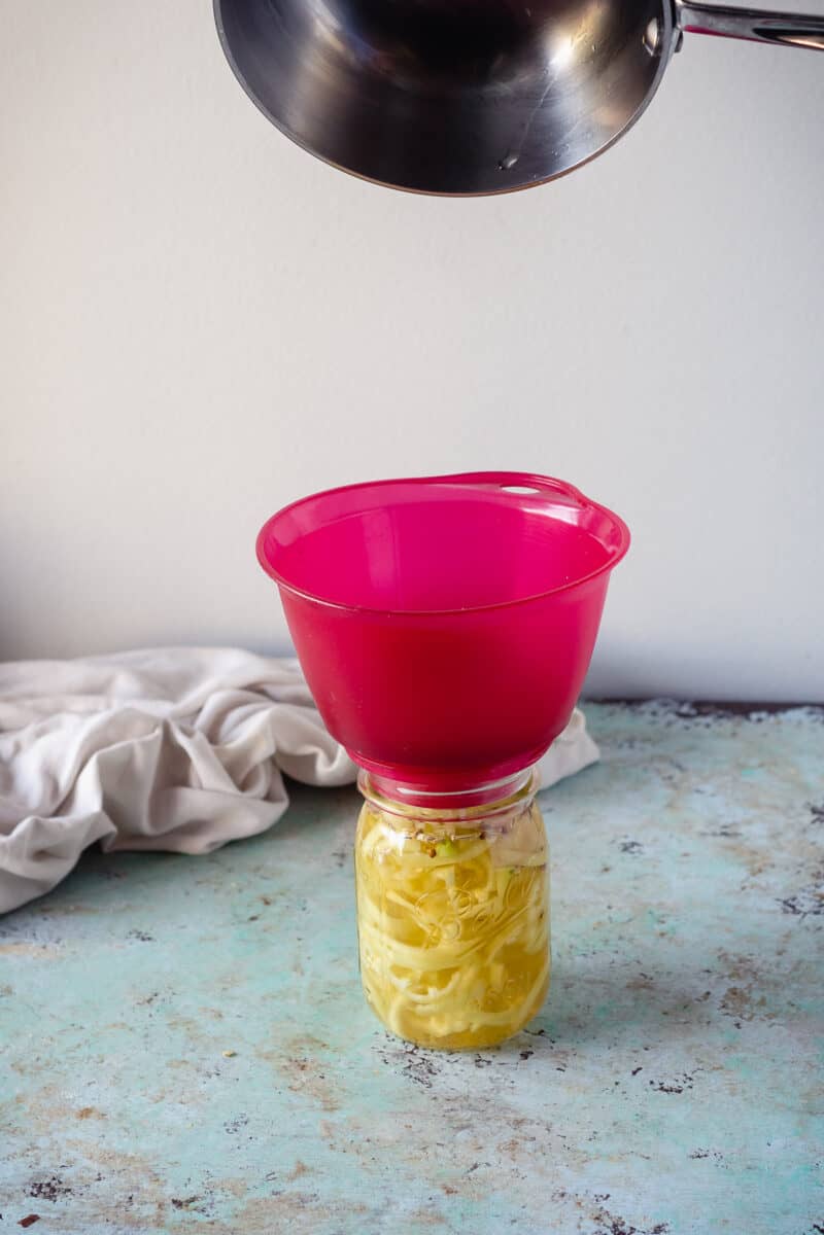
The estimate for the length of the funnel rim is 16.7 centimeters.
In this photo, of the funnel rim and the pink plastic funnel, the one closer to the camera is the pink plastic funnel.
The width across the glass mason jar works out to 8.3 centimeters.
The physical width of the pink plastic funnel comes out to 13.2 centimeters.
